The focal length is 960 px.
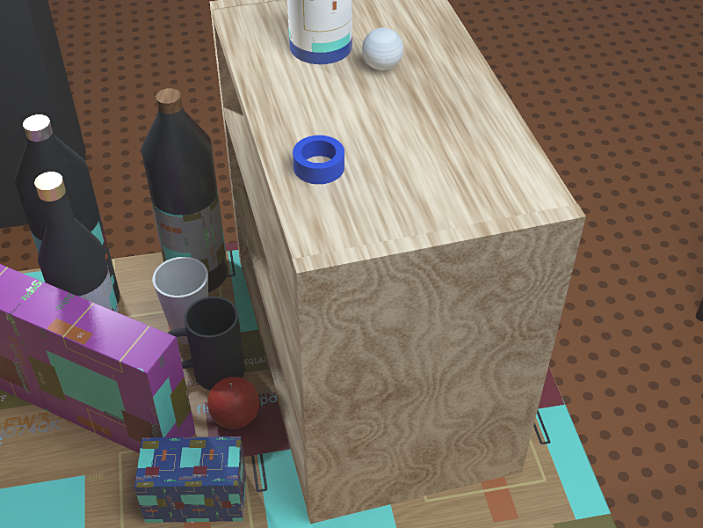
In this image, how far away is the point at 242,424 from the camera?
117.3cm

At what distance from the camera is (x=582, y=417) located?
1958 millimetres

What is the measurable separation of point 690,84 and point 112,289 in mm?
2072

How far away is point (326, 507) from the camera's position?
1092 millimetres

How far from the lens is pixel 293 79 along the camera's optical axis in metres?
0.988

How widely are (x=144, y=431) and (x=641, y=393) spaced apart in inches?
48.06

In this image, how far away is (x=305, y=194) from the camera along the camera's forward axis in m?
0.868

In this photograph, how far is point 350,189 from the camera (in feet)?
2.865

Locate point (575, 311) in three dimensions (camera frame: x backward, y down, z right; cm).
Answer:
(-215.4, 10.5, 50.2)

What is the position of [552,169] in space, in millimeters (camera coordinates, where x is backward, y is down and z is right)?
(-894, -88, 187)

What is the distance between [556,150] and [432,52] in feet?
5.193

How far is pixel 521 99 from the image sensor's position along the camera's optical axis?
2692 mm

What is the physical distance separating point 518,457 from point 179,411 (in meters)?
0.402

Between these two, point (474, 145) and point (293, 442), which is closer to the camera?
point (474, 145)

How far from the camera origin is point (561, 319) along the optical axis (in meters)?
2.137

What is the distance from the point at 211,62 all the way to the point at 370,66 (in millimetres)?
1892

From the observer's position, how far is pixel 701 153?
8.308 ft

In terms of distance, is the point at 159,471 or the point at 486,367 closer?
the point at 486,367

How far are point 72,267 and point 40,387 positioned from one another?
16.6 cm

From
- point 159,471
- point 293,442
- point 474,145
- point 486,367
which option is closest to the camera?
point 474,145

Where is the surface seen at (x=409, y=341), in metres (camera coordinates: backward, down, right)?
(-0.911, 0.074, 0.055)

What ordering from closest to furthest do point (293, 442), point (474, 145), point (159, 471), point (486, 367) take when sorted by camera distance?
point (474, 145) → point (486, 367) → point (159, 471) → point (293, 442)
